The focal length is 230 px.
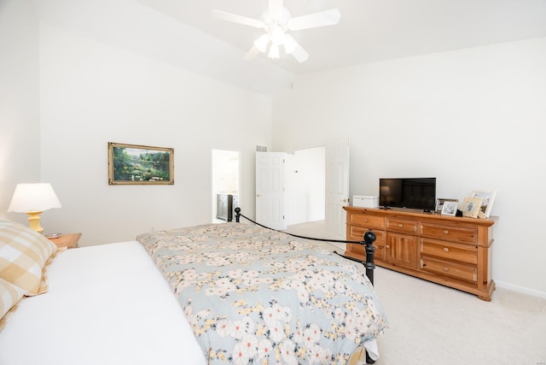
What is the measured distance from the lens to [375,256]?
3590mm

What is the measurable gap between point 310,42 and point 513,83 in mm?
2705

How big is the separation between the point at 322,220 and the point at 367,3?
18.9 ft

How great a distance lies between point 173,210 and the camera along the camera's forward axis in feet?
15.1

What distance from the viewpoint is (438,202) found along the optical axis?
10.5 ft

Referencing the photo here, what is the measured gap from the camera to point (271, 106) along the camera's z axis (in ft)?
20.7

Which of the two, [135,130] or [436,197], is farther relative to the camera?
[135,130]

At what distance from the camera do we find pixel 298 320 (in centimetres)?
112

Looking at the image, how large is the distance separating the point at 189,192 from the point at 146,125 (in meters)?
1.51

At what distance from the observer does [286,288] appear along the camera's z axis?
121 centimetres

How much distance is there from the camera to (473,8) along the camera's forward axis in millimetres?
2504

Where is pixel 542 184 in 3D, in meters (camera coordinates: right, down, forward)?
(3.06, 0.02, 2.62)

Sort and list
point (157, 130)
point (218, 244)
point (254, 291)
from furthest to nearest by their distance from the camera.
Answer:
point (157, 130), point (218, 244), point (254, 291)

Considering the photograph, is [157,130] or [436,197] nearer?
[436,197]

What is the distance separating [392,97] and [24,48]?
509 cm

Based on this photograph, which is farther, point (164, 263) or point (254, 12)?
point (254, 12)

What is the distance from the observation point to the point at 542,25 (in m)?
2.48

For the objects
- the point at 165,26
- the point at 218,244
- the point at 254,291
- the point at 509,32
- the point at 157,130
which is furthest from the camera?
the point at 157,130

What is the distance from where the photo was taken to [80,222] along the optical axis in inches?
146

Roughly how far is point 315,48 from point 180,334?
4.30 meters

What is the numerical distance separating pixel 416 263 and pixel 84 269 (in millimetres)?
3587

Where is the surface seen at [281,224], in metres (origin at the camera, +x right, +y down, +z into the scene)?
(0.23, 1.08, 5.96)

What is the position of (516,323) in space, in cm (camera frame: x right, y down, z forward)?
(226, 130, 214)
